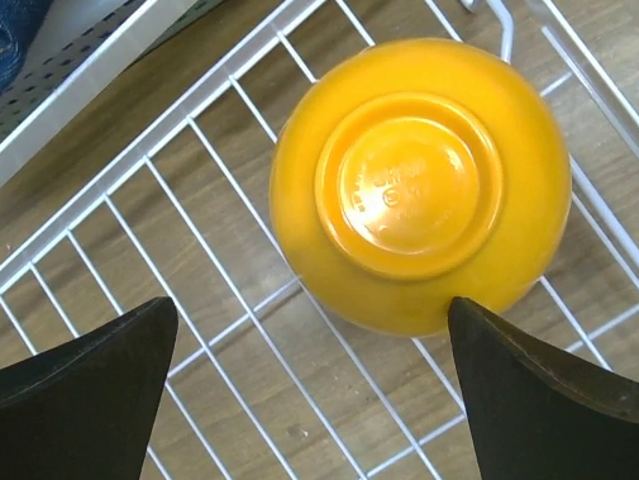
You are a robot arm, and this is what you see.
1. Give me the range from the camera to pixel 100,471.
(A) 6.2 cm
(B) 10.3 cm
B
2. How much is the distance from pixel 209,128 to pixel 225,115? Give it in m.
0.011 m
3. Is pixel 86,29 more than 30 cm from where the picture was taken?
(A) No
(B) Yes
A
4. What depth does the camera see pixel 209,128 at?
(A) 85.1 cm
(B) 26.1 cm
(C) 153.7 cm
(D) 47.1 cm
B
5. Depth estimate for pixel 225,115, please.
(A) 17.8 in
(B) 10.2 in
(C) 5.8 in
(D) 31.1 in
B
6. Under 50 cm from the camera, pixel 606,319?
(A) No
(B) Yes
B
